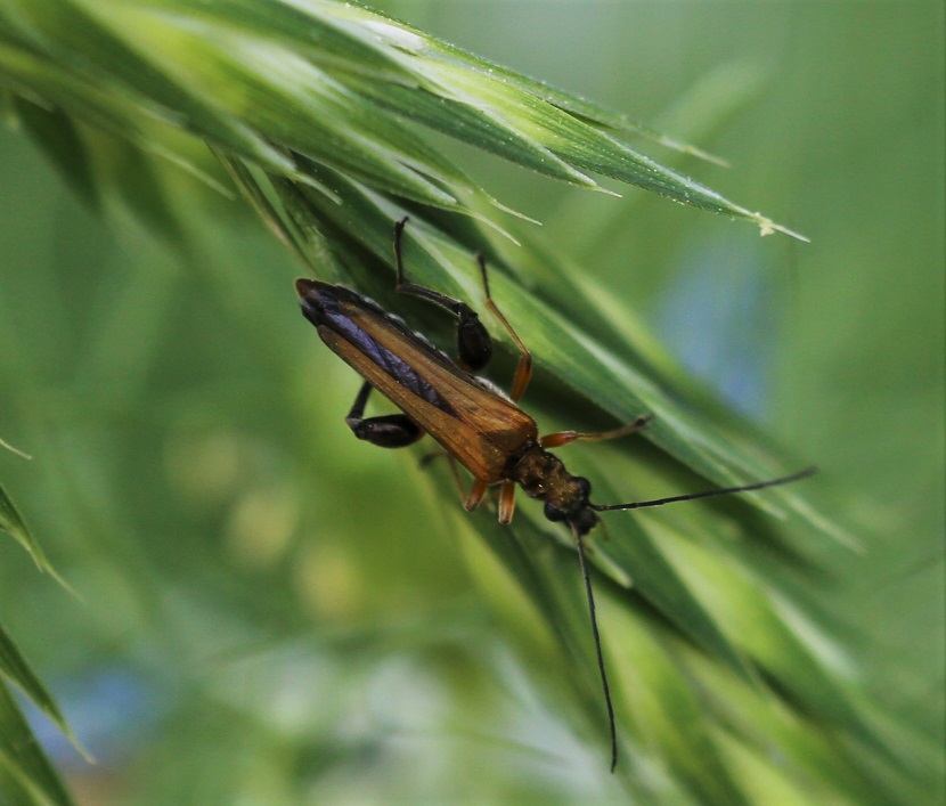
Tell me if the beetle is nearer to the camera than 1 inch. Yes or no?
no

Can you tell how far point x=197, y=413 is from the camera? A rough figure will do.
I'd estimate 2 inches.

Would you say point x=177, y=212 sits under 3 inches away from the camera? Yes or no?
yes

